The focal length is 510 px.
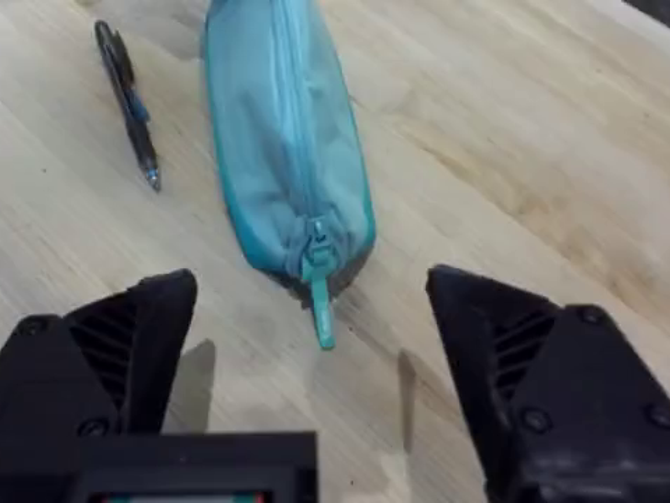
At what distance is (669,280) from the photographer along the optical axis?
33.6 centimetres

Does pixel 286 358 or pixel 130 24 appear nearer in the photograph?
pixel 286 358

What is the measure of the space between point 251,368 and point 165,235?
0.09 meters

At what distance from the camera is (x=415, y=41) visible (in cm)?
41.0

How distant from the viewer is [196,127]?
12.74 inches

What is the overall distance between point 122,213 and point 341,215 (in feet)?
0.43

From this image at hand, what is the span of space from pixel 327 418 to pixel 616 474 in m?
0.16

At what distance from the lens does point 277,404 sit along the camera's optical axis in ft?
0.81

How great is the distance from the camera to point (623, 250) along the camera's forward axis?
34.1cm

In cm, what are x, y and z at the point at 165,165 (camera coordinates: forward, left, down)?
(30.4, 10.3, -5.2)

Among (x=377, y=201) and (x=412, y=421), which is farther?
(x=377, y=201)

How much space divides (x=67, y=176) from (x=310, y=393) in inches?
7.28

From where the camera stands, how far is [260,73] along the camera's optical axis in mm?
239

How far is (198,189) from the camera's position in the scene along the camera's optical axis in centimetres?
30.1

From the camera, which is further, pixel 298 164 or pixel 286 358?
pixel 286 358

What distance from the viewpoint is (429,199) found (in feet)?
1.09

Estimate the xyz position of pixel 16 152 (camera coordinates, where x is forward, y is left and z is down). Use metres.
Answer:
(0.288, 0.186, -0.058)

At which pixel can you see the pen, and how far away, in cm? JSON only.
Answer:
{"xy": [126, 104], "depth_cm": 31.2}
